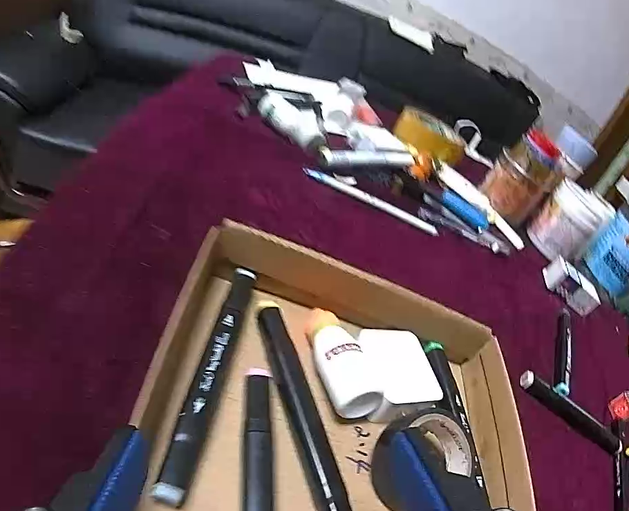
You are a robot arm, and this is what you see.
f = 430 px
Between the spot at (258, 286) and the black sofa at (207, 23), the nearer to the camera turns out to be the spot at (258, 286).
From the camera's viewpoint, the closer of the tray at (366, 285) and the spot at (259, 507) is the spot at (259, 507).
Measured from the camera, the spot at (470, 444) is 22 centimeters away.
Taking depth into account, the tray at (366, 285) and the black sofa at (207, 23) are 136 centimeters apart.
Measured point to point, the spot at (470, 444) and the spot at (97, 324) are 22 centimeters apart.
